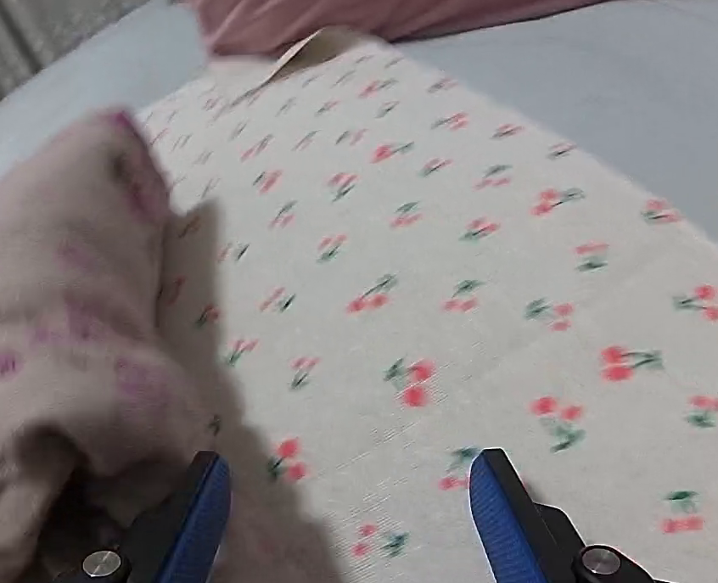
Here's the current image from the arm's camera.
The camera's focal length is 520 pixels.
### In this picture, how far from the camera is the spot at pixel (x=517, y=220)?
18.3 centimetres.

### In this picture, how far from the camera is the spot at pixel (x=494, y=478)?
9.9 centimetres.

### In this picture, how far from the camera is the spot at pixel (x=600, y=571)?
6.8 centimetres.

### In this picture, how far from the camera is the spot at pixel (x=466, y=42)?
30.4 centimetres.

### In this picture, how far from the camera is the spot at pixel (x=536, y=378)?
13.9 centimetres.

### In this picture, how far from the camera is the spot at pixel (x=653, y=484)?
10.8 centimetres.

